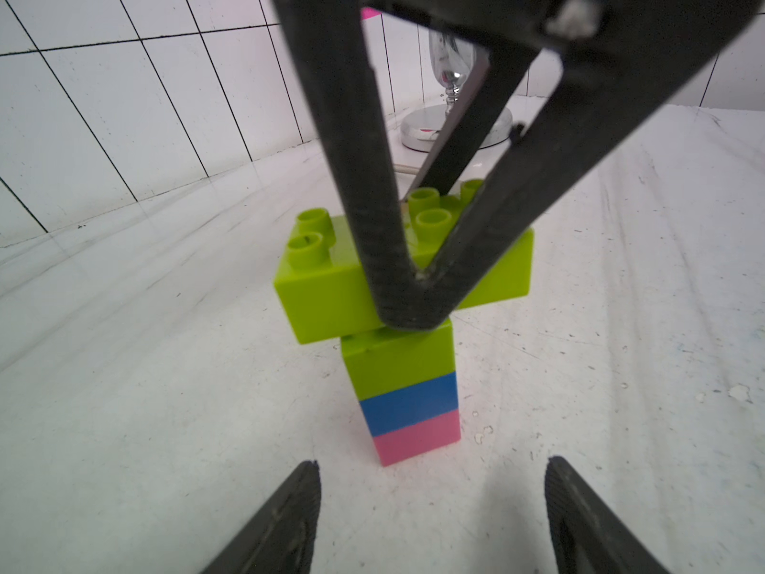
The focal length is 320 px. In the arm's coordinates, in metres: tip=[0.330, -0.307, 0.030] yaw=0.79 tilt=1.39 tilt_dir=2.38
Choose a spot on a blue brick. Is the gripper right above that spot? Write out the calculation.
Blue brick: at (409, 403)
Going straight down, the gripper lands at: (425, 470)
Offset right in the picture ≈ -0.003 m
Offset up in the picture ≈ 0.013 m
Picture right, in the arm's axes = (cos(yaw), sin(yaw)) = (cos(0.79), sin(0.79)) = (0.704, 0.710)
Picture up, in the arm's axes = (-sin(yaw), cos(yaw)) = (-0.710, 0.704)
Move = offset right * picture right + offset up * picture up = -0.003 * (0.704, 0.710) + 0.013 * (-0.710, 0.704) = (-0.011, 0.007) m
Target = tip + move = (0.330, -0.307) + (-0.011, 0.007) = (0.319, -0.300) m
Distance to move = sqrt((-0.011)^2 + 0.007^2) = 0.013 m
Lined up (within 0.02 m)? 0.013 < 0.02, so yes
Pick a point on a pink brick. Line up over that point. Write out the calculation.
Pink brick: at (416, 438)
Going straight down, the gripper lands at: (425, 470)
Offset right in the picture ≈ -0.003 m
Offset up in the picture ≈ 0.013 m
Picture right, in the arm's axes = (cos(yaw), sin(yaw)) = (cos(0.79), sin(0.79)) = (0.704, 0.710)
Picture up, in the arm's axes = (-sin(yaw), cos(yaw)) = (-0.710, 0.704)
Move = offset right * picture right + offset up * picture up = -0.003 * (0.704, 0.710) + 0.013 * (-0.710, 0.704) = (-0.011, 0.007) m
Target = tip + move = (0.330, -0.307) + (-0.011, 0.007) = (0.319, -0.300) m
Distance to move = sqrt((-0.011)^2 + 0.007^2) = 0.013 m
Lined up before moving (within 0.02 m)? 0.013 < 0.02, so yes
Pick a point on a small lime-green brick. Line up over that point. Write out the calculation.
Small lime-green brick: at (397, 357)
Going straight down, the gripper lands at: (425, 470)
Offset right in the picture ≈ -0.004 m
Offset up in the picture ≈ 0.013 m
Picture right, in the arm's axes = (cos(yaw), sin(yaw)) = (cos(0.79), sin(0.79)) = (0.704, 0.710)
Picture up, in the arm's axes = (-sin(yaw), cos(yaw)) = (-0.710, 0.704)
Move = offset right * picture right + offset up * picture up = -0.004 * (0.704, 0.710) + 0.013 * (-0.710, 0.704) = (-0.012, 0.006) m
Target = tip + move = (0.330, -0.307) + (-0.012, 0.006) = (0.318, -0.301) m
Distance to move = sqrt((-0.012)^2 + 0.006^2) = 0.013 m
Lined up before moving (within 0.02 m)? 0.013 < 0.02, so yes
